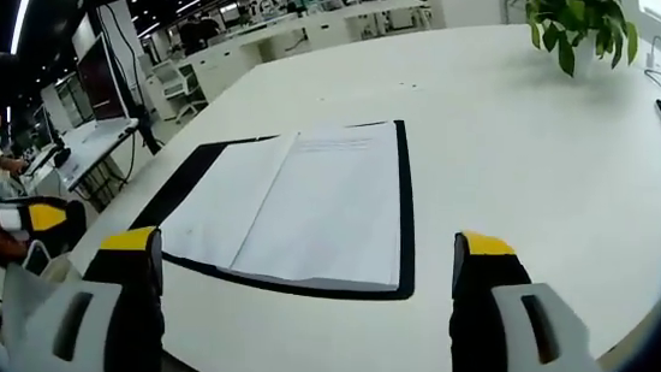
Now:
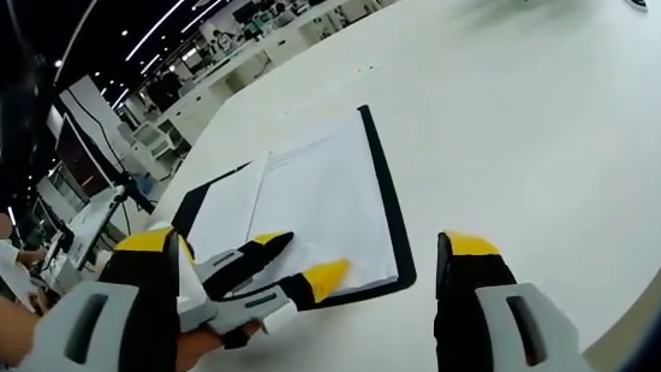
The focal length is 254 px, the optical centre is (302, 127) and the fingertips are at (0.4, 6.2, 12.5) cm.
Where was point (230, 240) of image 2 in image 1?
[240, 206]
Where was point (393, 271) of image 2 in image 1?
[395, 280]
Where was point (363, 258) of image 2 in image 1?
[371, 261]
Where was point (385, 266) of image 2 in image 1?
[389, 274]
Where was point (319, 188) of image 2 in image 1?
[342, 185]
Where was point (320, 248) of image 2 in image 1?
[331, 243]
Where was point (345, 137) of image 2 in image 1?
[378, 145]
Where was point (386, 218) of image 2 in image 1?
[400, 232]
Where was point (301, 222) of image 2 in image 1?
[317, 212]
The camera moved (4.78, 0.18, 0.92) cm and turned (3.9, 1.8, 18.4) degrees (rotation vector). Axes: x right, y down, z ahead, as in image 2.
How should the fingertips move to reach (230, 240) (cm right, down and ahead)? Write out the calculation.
In image 1: (240, 206)
Lens distortion: too large to triangulate
Depth ≈ 33.6 cm
Right of the camera ≈ -10.7 cm
Down from the camera ≈ 16.5 cm
From the fingertips = (right, down, depth) − fingertips = (-10.7, 16.5, 33.6) − (0.4, 6.2, 12.5) = (-11.1, 10.3, 21.1) cm
Between the fingers? no
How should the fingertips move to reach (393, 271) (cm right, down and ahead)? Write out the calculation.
In image 1: (395, 280)
Lens distortion: too large to triangulate
Depth ≈ 17.8 cm
Right of the camera ≈ 7.6 cm
Down from the camera ≈ 12.0 cm
From the fingertips = (right, down, depth) − fingertips = (7.6, 12.0, 17.8) − (0.4, 6.2, 12.5) = (7.2, 5.8, 5.3) cm
Between the fingers? no
